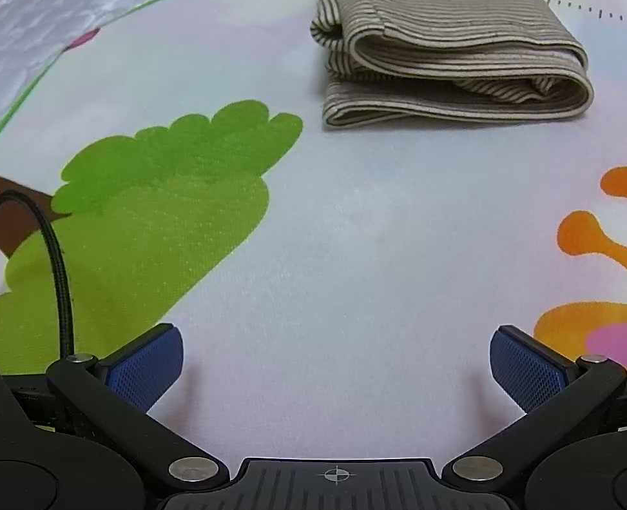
Estimate depth: the striped garment at x=446, y=26. A rough figure will do. Reply in plain English. -> About 24 cm from the camera.
quick check: the spot at x=3, y=363 or the spot at x=470, y=53 closer to cam? Reply in plain English. -> Should be the spot at x=3, y=363.
Tell me the distance between the camera and the spot at x=292, y=189. A rough figure will do. Reply in plain English. -> About 26 cm.
Find the distance between the cartoon play mat at x=366, y=238 and the camera. A rough figure will do. Reply in plain English. -> I'd estimate 23 cm.
